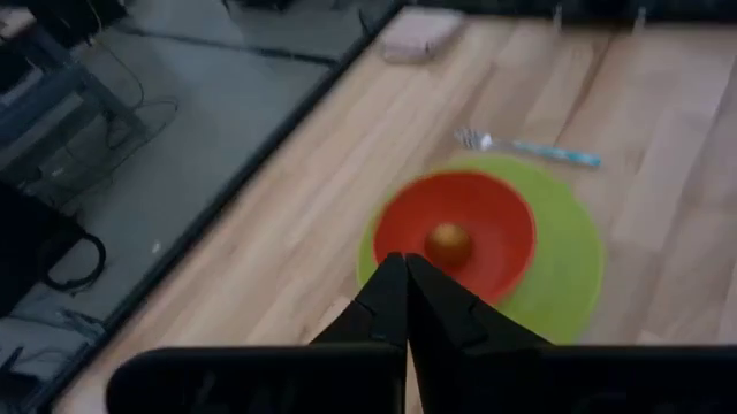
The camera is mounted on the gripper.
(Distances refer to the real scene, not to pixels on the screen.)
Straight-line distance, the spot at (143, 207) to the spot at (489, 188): 2250 mm.
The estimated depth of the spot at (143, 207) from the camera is 2120 mm.
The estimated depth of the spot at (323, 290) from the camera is 455 mm.
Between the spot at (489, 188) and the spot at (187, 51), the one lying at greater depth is the spot at (187, 51).
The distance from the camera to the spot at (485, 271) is 384 mm.
